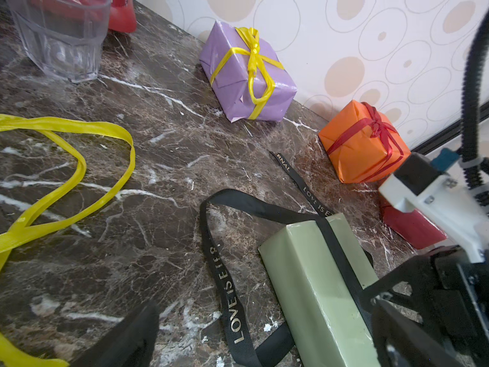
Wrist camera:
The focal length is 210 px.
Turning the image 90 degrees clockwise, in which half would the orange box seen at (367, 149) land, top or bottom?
Bottom
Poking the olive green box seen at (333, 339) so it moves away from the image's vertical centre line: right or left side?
Left
